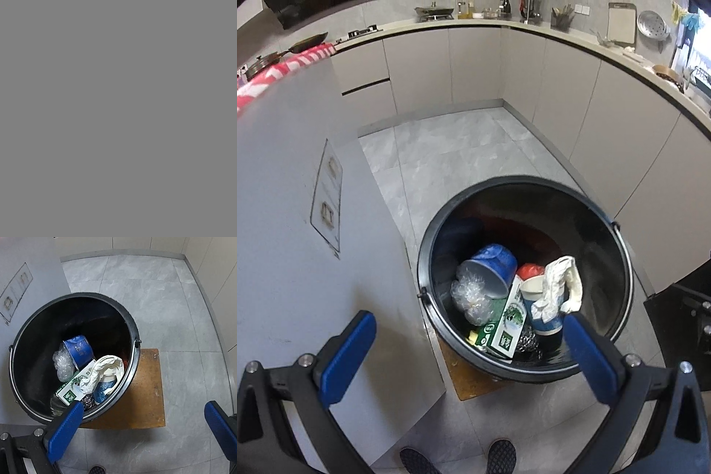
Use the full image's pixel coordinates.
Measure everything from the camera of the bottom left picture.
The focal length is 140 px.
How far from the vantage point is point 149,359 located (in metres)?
0.456

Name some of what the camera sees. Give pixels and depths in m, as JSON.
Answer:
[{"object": "wooden board", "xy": [146, 386], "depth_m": 0.421}, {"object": "bucket", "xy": [24, 330], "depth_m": 0.243}]

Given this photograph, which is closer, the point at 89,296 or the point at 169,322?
the point at 89,296

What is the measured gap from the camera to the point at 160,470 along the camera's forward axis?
0.626m

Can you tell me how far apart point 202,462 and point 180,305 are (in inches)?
47.39

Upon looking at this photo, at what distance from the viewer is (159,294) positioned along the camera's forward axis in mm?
1138

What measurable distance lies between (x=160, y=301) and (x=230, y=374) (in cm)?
79.7

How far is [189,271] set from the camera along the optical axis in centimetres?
129.3

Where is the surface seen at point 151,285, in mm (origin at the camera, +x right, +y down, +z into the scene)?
(280, -651, 1192)

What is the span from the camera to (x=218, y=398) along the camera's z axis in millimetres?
758

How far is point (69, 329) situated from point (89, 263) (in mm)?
1502

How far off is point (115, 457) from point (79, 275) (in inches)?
63.46

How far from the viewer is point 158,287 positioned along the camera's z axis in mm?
1177

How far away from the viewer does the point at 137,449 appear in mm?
698

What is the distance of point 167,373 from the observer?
86.2cm

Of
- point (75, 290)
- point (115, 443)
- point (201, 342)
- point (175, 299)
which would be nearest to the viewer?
point (115, 443)

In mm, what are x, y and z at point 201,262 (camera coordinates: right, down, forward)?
(730, -891, 978)

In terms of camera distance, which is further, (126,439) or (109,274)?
(109,274)
